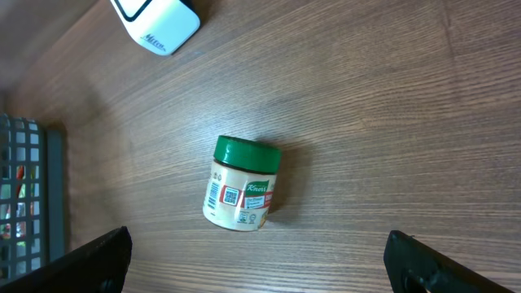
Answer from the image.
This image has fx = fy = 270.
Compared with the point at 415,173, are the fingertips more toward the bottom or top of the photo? The fingertips are closer to the bottom edge than the point at 415,173.
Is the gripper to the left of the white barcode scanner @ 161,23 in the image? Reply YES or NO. NO
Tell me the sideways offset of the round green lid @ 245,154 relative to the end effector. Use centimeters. I need to move sideways to line up with the round green lid @ 245,154, and the move is 1.2 centimeters left.
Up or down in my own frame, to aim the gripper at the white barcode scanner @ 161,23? In the tool frame, pointing straight at the white barcode scanner @ 161,23 requires the gripper to move up.
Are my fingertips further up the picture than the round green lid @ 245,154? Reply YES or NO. NO.
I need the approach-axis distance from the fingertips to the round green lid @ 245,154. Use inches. Measured along the approach axis, the fingertips are short of the round green lid @ 245,154 by 5.6 inches.
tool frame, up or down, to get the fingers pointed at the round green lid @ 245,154 To aim directly at the round green lid @ 245,154, the end effector must shift, in its own frame, down.
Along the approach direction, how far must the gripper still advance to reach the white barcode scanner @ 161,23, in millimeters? Along the gripper's pointing direction, the white barcode scanner @ 161,23 lies ahead of the fingertips by 306 millimeters.
